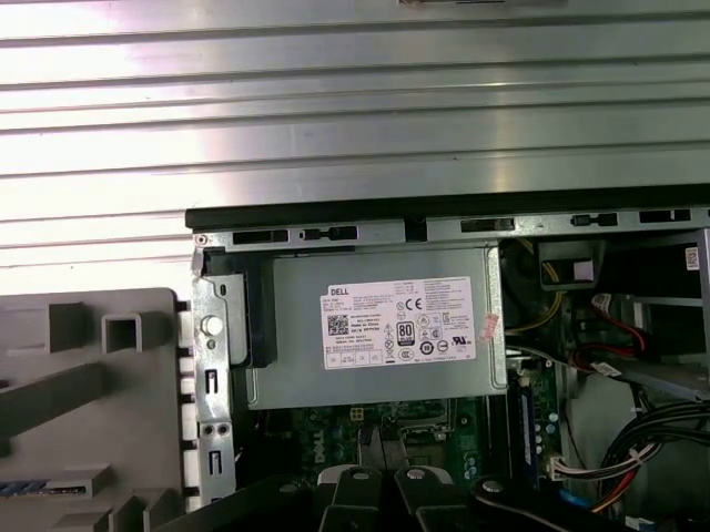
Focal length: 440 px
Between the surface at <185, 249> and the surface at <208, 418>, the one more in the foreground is the surface at <208, 418>.
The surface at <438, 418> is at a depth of 0.36 m.
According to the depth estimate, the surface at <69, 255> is 0.38 m from the camera.
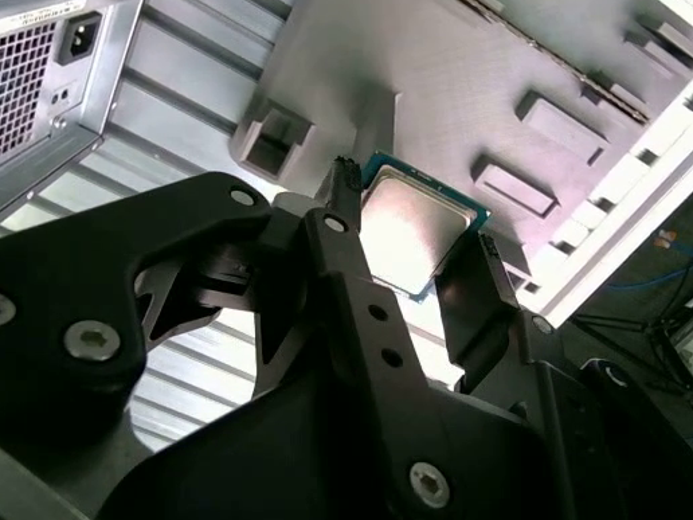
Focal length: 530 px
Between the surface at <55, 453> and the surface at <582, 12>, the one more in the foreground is the surface at <55, 453>.
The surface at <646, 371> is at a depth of 1.46 m.
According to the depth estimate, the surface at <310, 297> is 0.10 m from the camera.
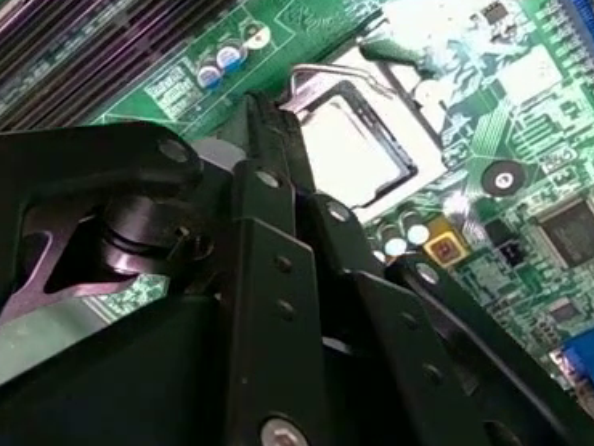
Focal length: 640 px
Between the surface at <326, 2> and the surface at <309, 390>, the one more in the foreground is the surface at <309, 390>.
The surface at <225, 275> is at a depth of 0.09 m.
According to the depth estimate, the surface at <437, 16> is 0.16 m from the camera.
